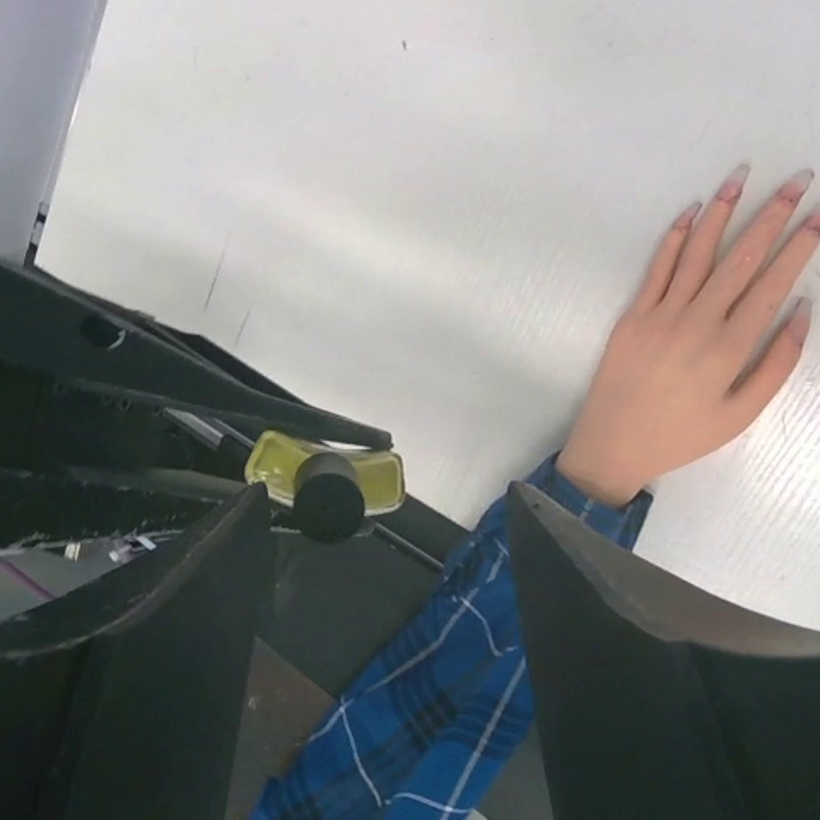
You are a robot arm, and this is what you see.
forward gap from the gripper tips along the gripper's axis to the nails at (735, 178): 25 centimeters
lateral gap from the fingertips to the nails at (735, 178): right by 19 centimeters
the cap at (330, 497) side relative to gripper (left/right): left
